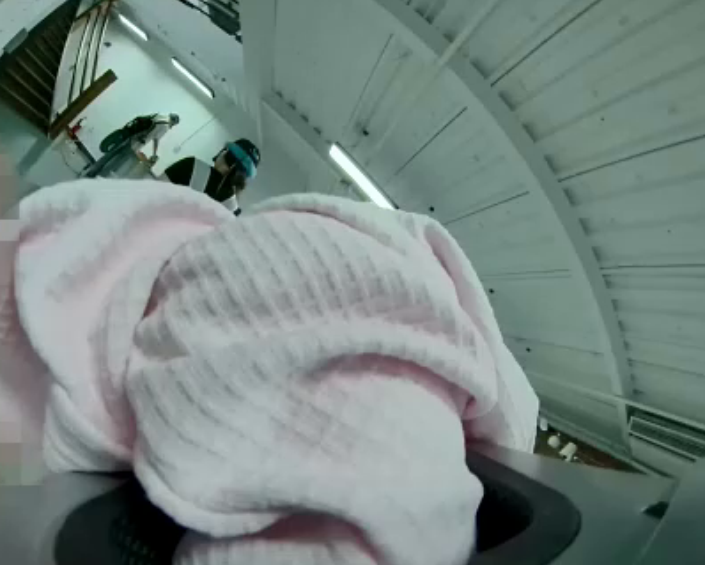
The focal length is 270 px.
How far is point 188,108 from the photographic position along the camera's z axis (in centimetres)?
346.3

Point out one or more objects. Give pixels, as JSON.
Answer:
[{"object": "cloth", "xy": [293, 378]}]

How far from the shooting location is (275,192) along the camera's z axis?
12.928 feet

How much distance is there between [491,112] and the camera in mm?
1339

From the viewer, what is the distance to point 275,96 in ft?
9.238
